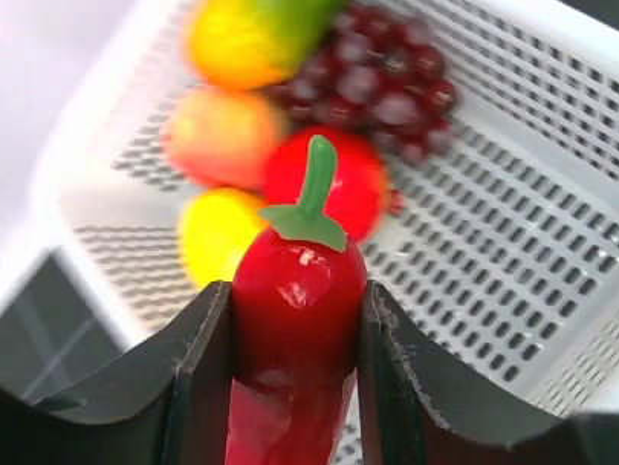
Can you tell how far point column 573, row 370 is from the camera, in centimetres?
It's about 28.2 centimetres away.
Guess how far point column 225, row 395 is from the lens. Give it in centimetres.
Roughly 12.4 centimetres.
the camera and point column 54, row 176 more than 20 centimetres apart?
Yes.
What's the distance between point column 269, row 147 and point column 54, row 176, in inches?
About 5.7 inches apart.
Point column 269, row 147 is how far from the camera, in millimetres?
366 millimetres.
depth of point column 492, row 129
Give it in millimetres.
362 millimetres.
